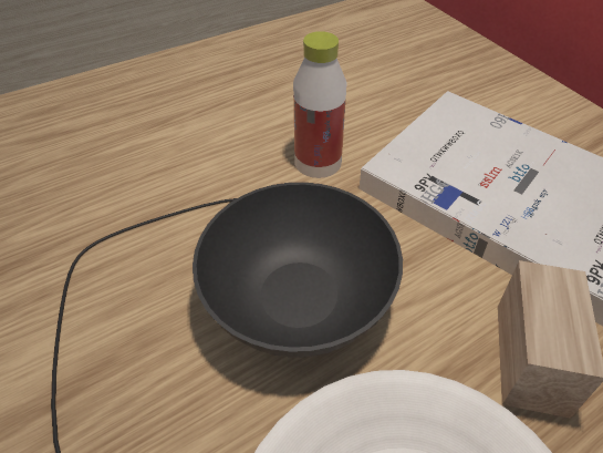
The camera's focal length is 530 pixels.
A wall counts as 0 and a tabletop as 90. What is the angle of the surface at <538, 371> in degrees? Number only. 1
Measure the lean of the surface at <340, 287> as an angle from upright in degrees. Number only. 82
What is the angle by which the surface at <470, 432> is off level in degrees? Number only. 21
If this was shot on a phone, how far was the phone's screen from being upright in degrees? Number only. 49
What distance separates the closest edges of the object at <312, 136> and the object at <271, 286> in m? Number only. 0.062
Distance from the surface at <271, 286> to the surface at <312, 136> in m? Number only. 0.145
